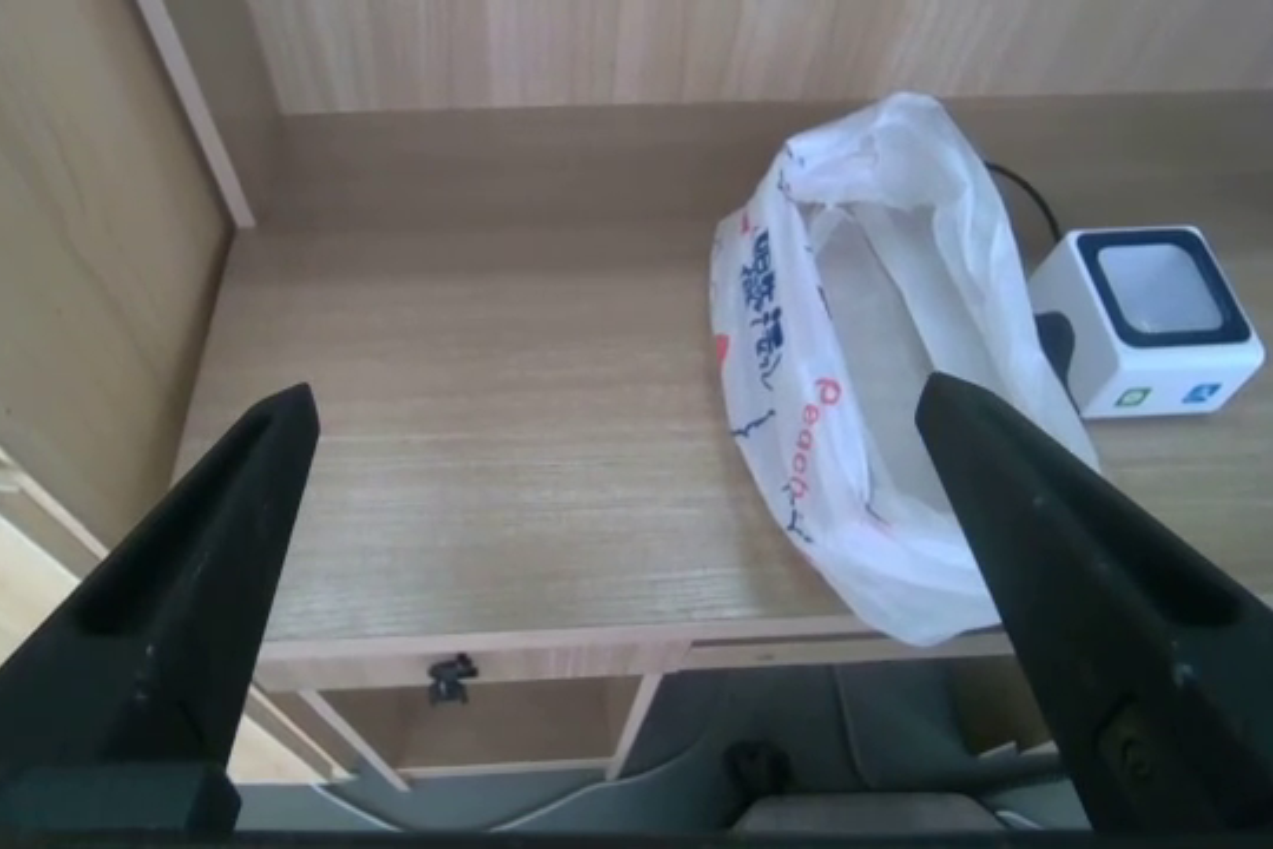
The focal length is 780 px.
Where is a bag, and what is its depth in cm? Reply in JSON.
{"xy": [868, 295], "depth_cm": 55.9}
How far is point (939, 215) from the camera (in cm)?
52.0
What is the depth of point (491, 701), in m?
1.00
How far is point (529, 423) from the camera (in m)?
0.50
